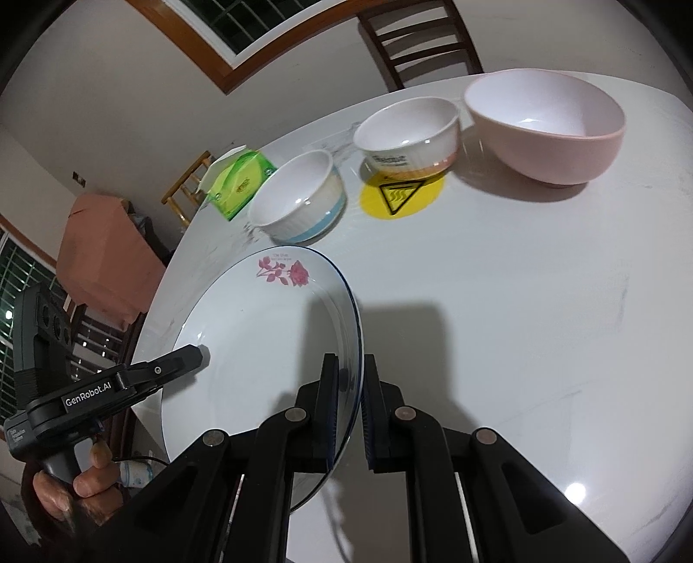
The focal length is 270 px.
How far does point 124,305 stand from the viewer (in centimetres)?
162.4

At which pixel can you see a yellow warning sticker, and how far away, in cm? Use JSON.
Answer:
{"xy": [403, 193], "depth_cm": 26.4}

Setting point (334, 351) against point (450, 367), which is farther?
point (450, 367)

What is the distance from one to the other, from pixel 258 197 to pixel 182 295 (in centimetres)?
27.3

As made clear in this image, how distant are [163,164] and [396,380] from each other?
75.18 inches

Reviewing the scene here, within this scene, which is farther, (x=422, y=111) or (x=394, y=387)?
(x=422, y=111)

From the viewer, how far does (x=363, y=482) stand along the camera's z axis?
15.2 cm

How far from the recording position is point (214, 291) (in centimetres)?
18.4

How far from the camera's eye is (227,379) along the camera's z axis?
0.553 feet

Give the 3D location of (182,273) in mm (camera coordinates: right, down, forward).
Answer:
(-342, -45, 487)

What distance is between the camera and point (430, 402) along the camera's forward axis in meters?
0.160

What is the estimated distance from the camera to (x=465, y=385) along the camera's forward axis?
0.154 meters

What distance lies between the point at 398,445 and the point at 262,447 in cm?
3.9

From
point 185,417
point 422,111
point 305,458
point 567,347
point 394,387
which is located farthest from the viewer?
point 422,111

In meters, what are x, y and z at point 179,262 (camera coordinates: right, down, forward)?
(-0.387, -0.075, 0.535)

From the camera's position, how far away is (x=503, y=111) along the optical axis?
184mm

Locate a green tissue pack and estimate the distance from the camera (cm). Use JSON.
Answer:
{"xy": [238, 182], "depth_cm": 42.5}

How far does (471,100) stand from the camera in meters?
0.164

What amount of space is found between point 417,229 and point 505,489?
21.9 cm
